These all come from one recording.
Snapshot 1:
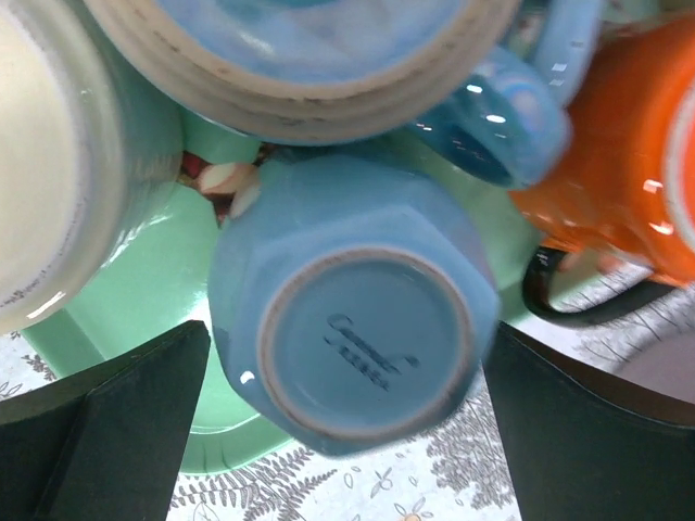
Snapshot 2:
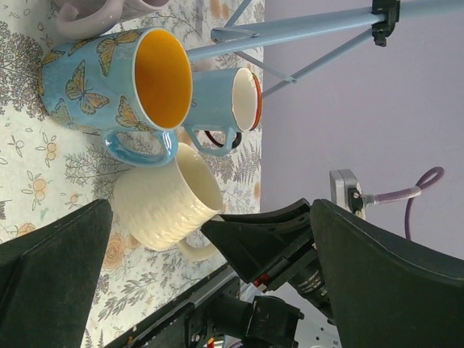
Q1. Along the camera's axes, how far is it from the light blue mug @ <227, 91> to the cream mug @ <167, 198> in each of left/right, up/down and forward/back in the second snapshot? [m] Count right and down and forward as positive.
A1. -0.062, 0.120, -0.066

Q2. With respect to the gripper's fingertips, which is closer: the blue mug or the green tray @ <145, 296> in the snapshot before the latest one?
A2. blue mug

